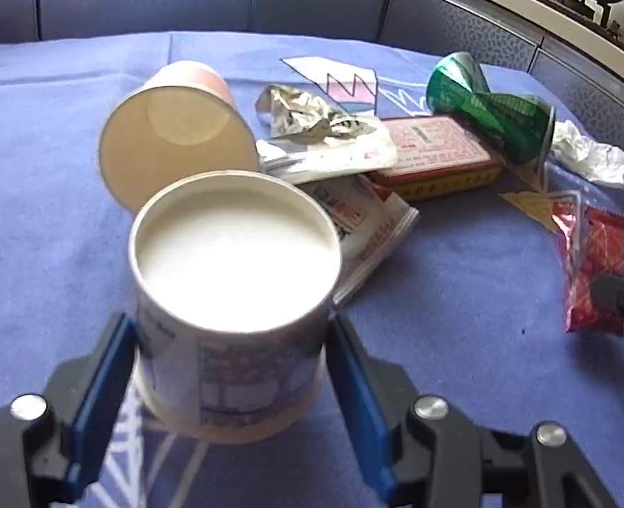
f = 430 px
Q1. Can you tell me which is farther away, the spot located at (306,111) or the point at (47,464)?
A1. the spot located at (306,111)

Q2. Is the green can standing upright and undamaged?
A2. No, it's crushed

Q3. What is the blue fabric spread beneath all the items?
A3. A tablecloth

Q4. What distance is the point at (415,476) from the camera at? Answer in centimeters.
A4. roughly 7.0 centimetres

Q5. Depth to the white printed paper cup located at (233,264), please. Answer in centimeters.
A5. roughly 10.1 centimetres

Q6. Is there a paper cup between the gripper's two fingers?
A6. Yes, there is

